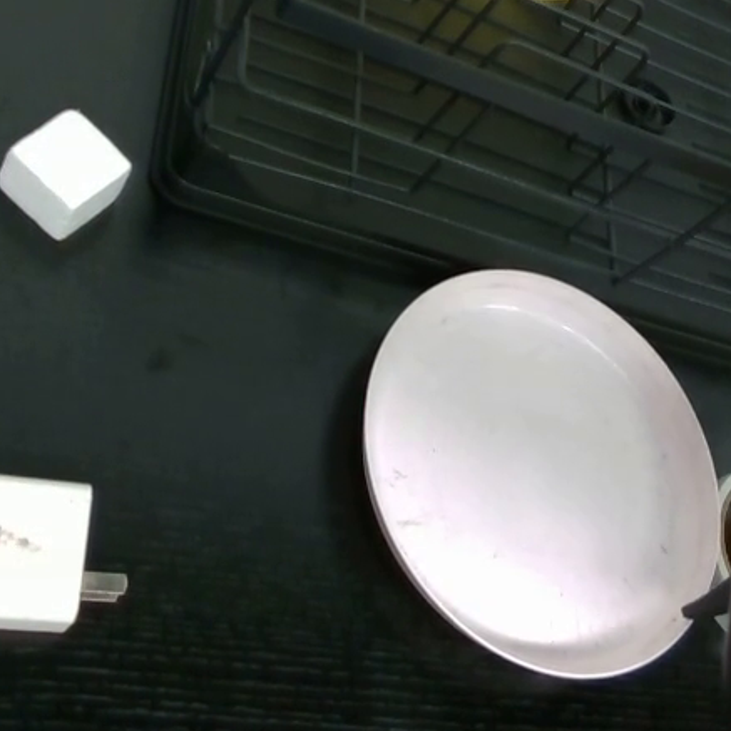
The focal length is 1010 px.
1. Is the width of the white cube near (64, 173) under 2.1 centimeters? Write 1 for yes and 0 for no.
0
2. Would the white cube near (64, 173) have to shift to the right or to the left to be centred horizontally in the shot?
Right
